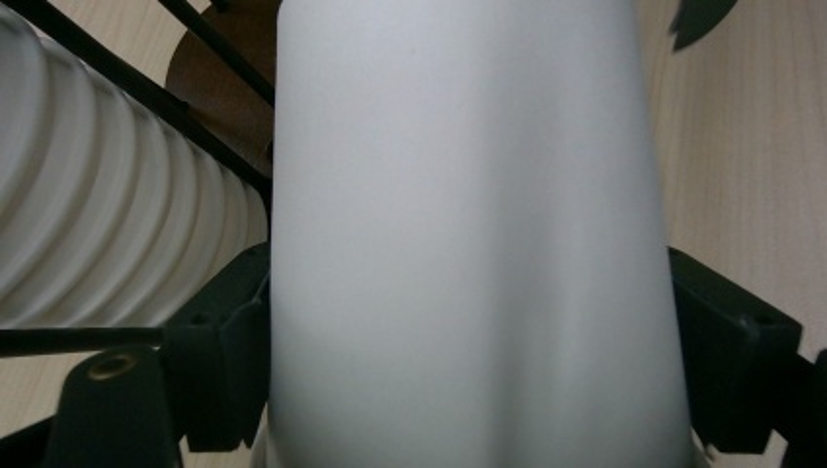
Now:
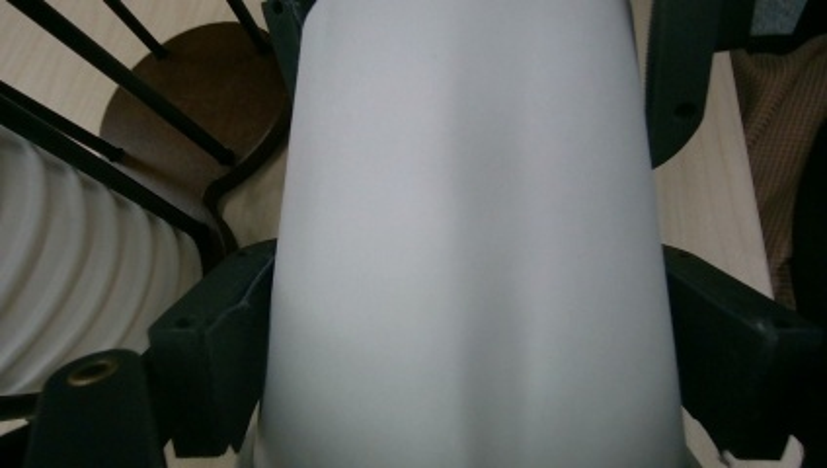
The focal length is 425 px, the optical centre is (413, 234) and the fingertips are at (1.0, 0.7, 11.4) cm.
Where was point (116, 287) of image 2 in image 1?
[194, 234]
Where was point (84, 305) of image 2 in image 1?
[169, 249]
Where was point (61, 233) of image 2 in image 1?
[149, 178]
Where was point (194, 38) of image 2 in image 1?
out of view
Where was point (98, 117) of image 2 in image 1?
[163, 70]
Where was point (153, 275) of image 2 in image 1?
[225, 226]
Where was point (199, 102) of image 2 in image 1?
[260, 56]
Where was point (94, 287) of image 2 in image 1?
[176, 233]
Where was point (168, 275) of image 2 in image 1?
[238, 227]
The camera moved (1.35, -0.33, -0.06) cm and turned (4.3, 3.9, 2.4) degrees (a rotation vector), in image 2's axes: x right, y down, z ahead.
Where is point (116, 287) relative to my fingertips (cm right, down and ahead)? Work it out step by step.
Match in image 1: (194, 234)
Lens distortion: small
With the camera's turn undone = (194, 234) rotated by (-4.3, -3.9, -2.4) degrees = (156, 277)
Shift in x = 156 - 116 = 40 px
Pixels from centre = 156 - 413 = -257 px
Depth = (focal length * move right - pixels from centre * move ahead) / shift = (425 * 1.35 - (-257) * (-0.06)) / 40 = (573.75 - 15.42) / 40 = 558.33 / 40 = 14.0 cm
Right of the camera = (x - centre x) * depth / focal length = (116 - 413) * 14.0 / 425 = -9.8 cm
Down from the camera = (y - centre y) * depth / focal length = (287 - 234) * 14.0 / 425 = 1.7 cm
Offset = (right, down, depth) - fingertips = (-9.8, 1.7, 14.0) - (1.0, 0.7, 11.4) = (-10.8, 1.0, 2.6) cm
Between the fingers? no
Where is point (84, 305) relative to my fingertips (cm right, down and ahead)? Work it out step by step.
Match in image 1: (169, 249)
Lens distortion: small
With the camera's turn undone = (169, 249) rotated by (-4.3, -3.9, -2.4) degrees = (129, 294)
Shift in x = 129 - 84 = 45 px
Pixels from centre = 129 - 413 = -284 px
Depth = (focal length * move right - pixels from centre * move ahead) / shift = (425 * 1.35 - (-284) * (-0.06)) / 45 = (573.75 - 17.04) / 45 = 556.71 / 45 = 12.4 cm
Right of the camera = (x - centre x) * depth / focal length = (84 - 413) * 12.4 / 425 = -9.6 cm
Down from the camera = (y - centre y) * depth / focal length = (305 - 234) * 12.4 / 425 = 2.1 cm
Offset = (right, down, depth) - fingertips = (-9.6, 2.1, 12.4) - (1.0, 0.7, 11.4) = (-10.6, 1.4, 1.0) cm
Between the fingers? no
